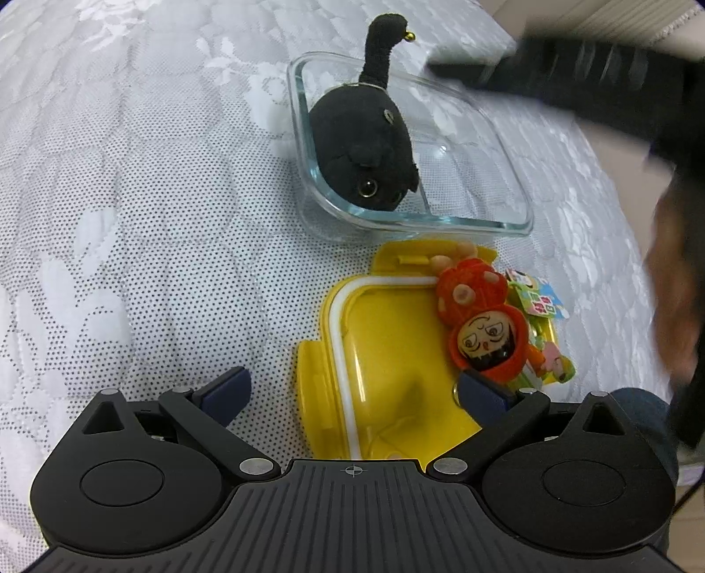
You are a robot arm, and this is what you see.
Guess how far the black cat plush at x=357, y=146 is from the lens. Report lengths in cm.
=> I'd say 16.1cm.
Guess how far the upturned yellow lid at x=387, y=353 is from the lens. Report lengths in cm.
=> I'd say 19.6cm.
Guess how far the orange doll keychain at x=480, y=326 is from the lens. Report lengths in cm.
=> I'd say 18.2cm.
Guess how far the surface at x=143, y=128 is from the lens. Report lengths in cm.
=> I'd say 16.5cm.
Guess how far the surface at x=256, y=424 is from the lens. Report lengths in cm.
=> I'd say 15.2cm.
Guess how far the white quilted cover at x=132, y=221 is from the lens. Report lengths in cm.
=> I'd say 15.0cm.
